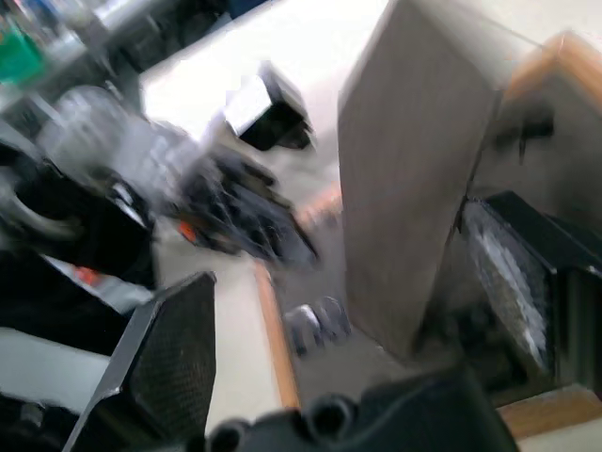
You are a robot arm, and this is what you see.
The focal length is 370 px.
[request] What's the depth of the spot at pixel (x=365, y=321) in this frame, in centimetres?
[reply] The spot at pixel (x=365, y=321) sits about 22.4 cm away.
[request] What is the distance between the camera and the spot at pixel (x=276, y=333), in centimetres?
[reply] Estimated at 24.7 cm.
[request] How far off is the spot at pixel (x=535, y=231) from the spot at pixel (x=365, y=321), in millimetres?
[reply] 163 mm or so.
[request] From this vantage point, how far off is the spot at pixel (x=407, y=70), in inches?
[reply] About 4.6 in from the camera.
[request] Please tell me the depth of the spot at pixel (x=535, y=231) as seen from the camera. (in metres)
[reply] It's roughly 0.070 m from the lens.
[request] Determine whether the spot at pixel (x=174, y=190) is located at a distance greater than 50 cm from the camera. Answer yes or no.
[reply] no
